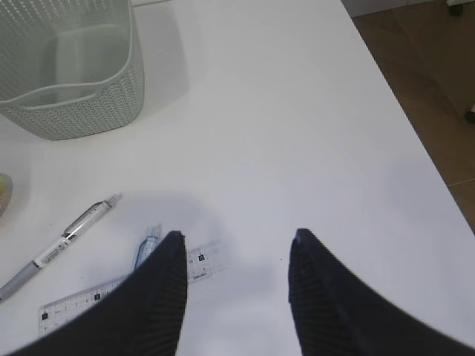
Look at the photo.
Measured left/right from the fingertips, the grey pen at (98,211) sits 13.4 centimeters to the left.
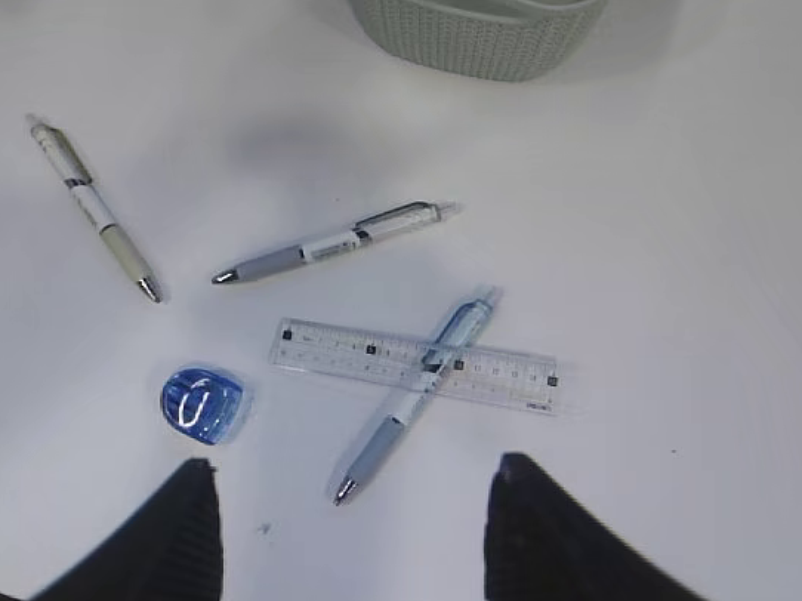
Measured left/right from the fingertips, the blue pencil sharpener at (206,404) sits 7.2 centimeters to the left.
